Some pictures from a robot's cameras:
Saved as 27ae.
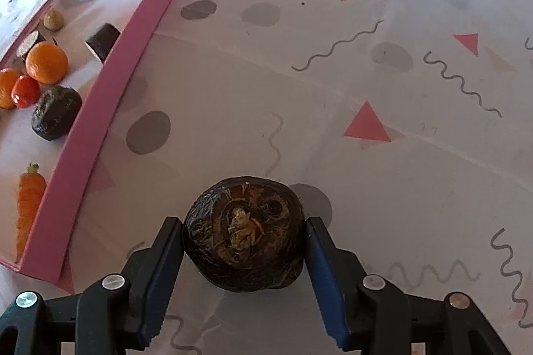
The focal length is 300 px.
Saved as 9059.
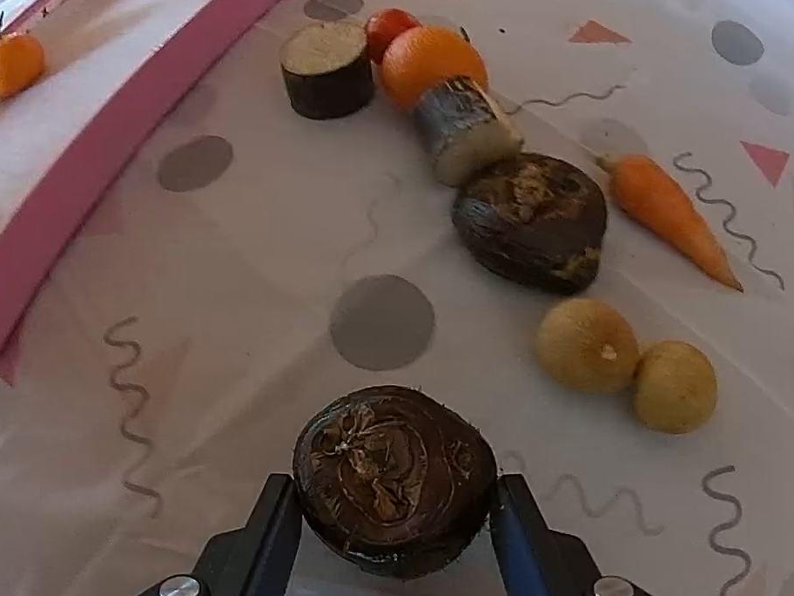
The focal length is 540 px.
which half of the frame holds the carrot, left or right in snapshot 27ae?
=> Left
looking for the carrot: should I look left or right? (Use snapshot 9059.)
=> Right
